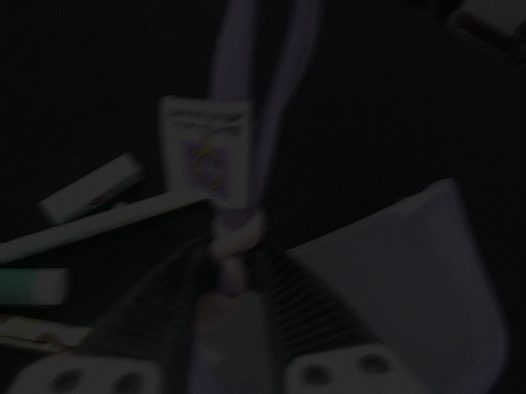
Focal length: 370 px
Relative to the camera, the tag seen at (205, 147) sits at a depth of 0.102 m.
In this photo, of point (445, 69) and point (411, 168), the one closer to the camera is point (411, 168).
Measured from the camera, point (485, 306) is 0.259 m away.
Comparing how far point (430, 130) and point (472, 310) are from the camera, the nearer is point (472, 310).
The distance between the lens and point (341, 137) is 0.297 m.
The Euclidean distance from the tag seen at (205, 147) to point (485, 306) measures 0.250 m.
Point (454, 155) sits 0.309 m from the camera.
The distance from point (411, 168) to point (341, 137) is 0.060 m.
